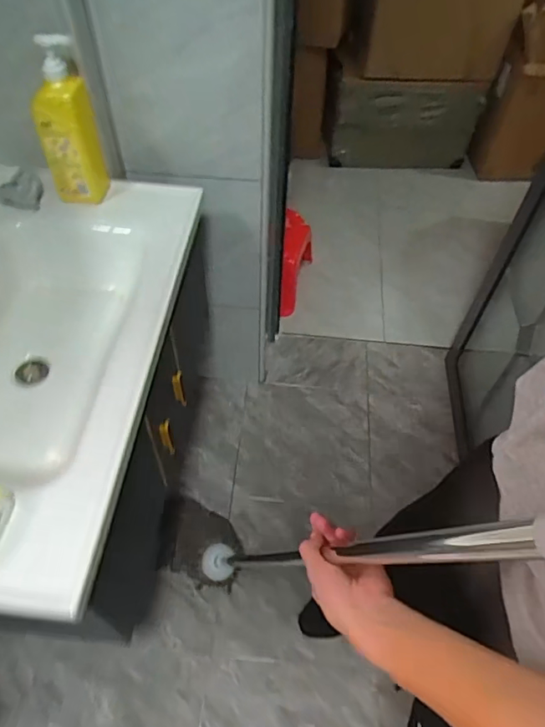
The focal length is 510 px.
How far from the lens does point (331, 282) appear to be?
2.00 metres

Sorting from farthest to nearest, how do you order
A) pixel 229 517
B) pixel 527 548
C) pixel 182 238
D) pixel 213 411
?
pixel 213 411
pixel 229 517
pixel 182 238
pixel 527 548

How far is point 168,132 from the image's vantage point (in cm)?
105.3

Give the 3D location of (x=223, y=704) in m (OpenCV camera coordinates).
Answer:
(-0.112, 0.780, 1.178)

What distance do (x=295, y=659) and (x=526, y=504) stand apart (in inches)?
41.92

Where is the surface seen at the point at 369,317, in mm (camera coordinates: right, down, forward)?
(370, -176, 1956)

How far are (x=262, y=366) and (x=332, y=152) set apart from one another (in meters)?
1.14

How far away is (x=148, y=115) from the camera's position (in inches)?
40.24

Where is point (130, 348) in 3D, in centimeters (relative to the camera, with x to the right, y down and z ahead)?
(-27.5, -2.8, 99.9)

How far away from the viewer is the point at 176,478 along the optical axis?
1451 mm

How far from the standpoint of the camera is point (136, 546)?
133.6 centimetres

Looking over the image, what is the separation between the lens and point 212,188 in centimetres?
111.7

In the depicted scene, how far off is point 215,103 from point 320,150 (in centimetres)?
135.1

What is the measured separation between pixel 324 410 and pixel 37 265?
1.01m

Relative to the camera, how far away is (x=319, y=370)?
5.778 feet

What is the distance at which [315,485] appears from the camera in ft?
4.94

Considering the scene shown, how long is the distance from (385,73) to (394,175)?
0.44 metres

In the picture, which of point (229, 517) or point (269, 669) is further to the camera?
point (229, 517)

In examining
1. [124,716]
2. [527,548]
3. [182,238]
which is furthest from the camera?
[124,716]

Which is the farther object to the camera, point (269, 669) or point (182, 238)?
point (269, 669)

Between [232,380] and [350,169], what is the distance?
1.26 meters

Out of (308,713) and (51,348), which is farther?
(308,713)

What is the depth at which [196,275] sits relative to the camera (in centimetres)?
135.5
